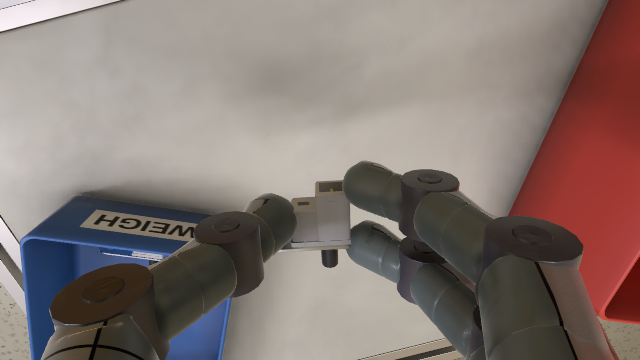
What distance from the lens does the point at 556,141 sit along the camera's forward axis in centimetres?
25.2

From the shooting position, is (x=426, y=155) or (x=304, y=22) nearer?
(x=304, y=22)

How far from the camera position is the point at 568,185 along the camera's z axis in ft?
0.774

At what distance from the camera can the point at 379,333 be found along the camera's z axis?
12.97 inches

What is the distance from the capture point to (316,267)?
0.967 feet

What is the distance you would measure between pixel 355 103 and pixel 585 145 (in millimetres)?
147

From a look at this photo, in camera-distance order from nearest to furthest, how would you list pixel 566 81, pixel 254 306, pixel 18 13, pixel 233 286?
1. pixel 233 286
2. pixel 18 13
3. pixel 566 81
4. pixel 254 306

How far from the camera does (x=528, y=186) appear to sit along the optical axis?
0.271m

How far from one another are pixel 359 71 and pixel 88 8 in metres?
0.163

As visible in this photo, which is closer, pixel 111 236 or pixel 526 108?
pixel 111 236

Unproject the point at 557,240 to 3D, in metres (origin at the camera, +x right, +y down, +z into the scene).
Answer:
(0.047, 0.012, 0.072)

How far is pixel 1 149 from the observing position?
0.774 feet

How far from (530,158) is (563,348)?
260 mm

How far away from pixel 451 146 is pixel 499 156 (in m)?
0.039

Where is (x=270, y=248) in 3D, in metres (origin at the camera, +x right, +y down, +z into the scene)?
(-0.015, 0.021, 0.110)

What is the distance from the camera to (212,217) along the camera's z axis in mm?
109

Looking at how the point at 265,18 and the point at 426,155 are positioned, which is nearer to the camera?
the point at 265,18

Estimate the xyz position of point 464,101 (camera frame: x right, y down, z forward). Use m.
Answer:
(0.099, -0.054, 0.251)

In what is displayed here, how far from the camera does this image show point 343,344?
1.085 ft

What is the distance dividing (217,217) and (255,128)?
0.144 metres

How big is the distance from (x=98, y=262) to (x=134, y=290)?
0.767ft

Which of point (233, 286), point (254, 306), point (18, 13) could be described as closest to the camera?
point (233, 286)

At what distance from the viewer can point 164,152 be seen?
0.246 metres
